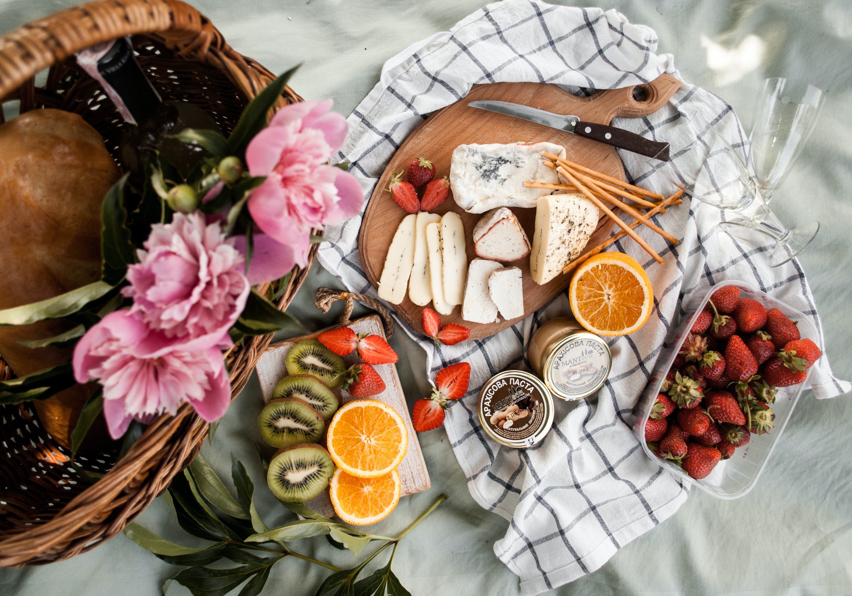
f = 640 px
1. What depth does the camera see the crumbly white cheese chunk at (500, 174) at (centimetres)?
63.4 cm
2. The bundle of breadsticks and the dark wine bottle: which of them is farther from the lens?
The bundle of breadsticks
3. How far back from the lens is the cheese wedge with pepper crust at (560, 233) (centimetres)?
61.7 cm
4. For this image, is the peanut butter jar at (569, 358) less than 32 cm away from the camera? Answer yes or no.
No
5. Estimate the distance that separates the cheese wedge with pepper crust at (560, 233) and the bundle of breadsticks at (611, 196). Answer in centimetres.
7.1 cm
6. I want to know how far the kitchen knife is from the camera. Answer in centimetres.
64.2 cm
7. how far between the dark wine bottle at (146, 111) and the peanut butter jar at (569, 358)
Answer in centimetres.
43.4 cm
